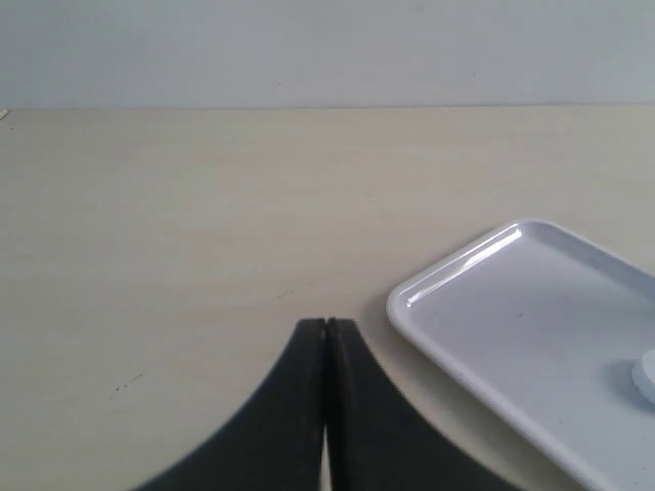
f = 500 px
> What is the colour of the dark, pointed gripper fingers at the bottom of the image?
The gripper fingers are black.
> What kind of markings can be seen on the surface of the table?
The table surface bears a few small, dark, scattered marks resembling scratches or flecks.
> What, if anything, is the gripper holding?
Nothing.
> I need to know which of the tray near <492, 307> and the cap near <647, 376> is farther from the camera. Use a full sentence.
Comparing how far the tray near <492, 307> and the cap near <647, 376> are from the camera, the farther is the tray.
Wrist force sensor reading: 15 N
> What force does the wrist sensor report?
The wrist sensor reports a force of 15 N.
